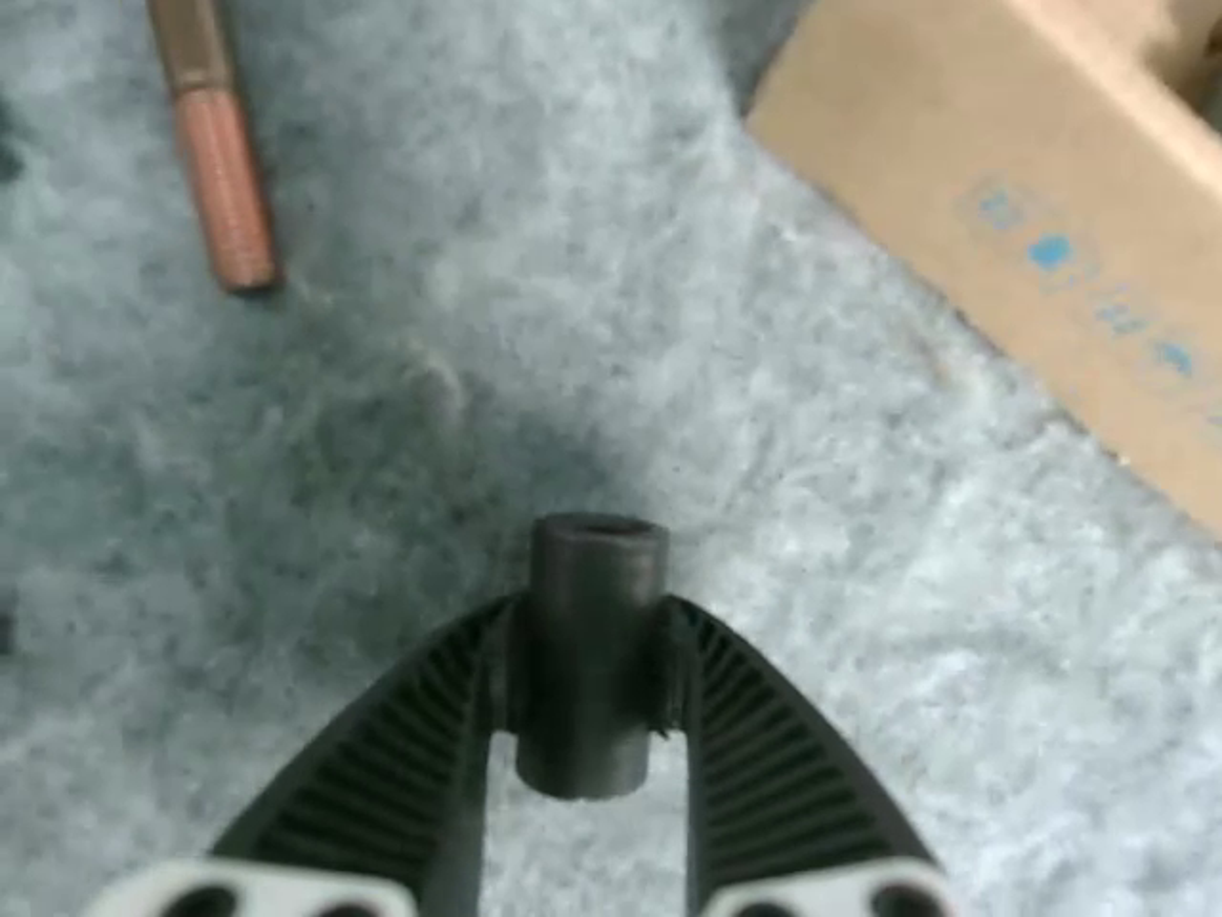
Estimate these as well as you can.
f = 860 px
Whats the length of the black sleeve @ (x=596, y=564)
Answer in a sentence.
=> Taking its longest dimension, the black sleeve @ (x=596, y=564) measures about 3.6 centimetres.
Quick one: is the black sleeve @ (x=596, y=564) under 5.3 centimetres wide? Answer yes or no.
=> yes
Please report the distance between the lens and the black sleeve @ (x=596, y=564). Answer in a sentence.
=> From the viewpoint of this photo, the black sleeve @ (x=596, y=564) is 10.6 centimetres away.
